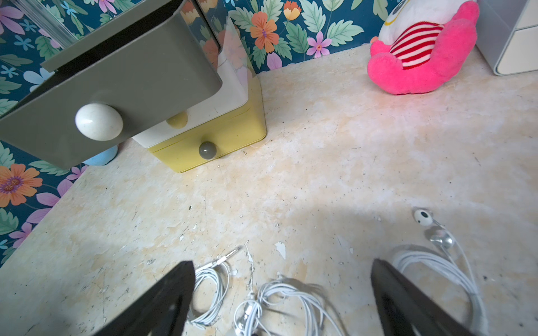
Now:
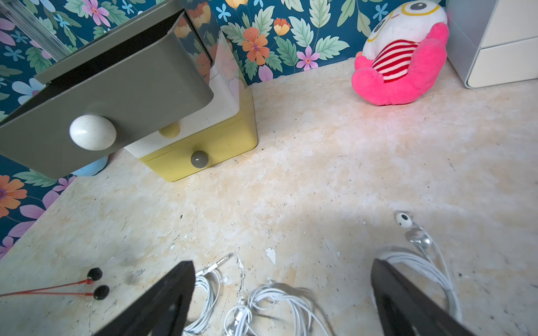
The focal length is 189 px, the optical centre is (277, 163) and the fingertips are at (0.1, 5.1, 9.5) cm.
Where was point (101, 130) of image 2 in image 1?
[108, 120]
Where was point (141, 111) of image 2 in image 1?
[148, 100]
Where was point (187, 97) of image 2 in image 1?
[195, 85]
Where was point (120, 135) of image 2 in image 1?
[127, 125]
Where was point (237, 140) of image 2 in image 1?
[246, 131]
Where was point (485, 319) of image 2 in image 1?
[513, 327]
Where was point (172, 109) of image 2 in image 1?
[179, 98]
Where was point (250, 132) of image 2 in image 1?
[259, 123]
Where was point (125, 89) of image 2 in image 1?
[130, 76]
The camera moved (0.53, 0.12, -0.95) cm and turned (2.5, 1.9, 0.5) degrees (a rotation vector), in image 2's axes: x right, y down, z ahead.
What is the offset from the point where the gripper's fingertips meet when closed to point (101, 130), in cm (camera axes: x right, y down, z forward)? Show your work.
Same point in image 1: (108, 120)
Lens distortion: small
Corrected for the turn = (108, 120) rotated by (-2.5, -1.9, -0.5) degrees = (98, 129)
Parallax in x = 98 - 101 = -3 px, too small to triangulate
Estimated depth ≈ 16.1 cm
Right of the camera ≈ -15.1 cm
Down from the camera ≈ -2.6 cm
Offset = (right, down, depth) - fingertips = (-15.1, -2.6, 16.1) - (0.1, 5.1, 9.5) = (-15.2, -7.7, 6.6) cm
If I closed now, would that point be between the fingertips? no
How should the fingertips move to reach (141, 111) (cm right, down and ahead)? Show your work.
Same point in image 1: (148, 100)
Lens distortion: small
Corrected for the turn = (148, 100) rotated by (-2.5, -1.9, -0.5) degrees = (140, 109)
Parallax in y = 109 - 111 = -2 px, too small to triangulate
Estimated depth ≈ 17.3 cm
Right of the camera ≈ -12.5 cm
Down from the camera ≈ -4.5 cm
Offset = (right, down, depth) - fingertips = (-12.5, -4.5, 17.3) - (0.1, 5.1, 9.5) = (-12.6, -9.6, 7.8) cm
If I closed now, would that point be between the fingertips? no
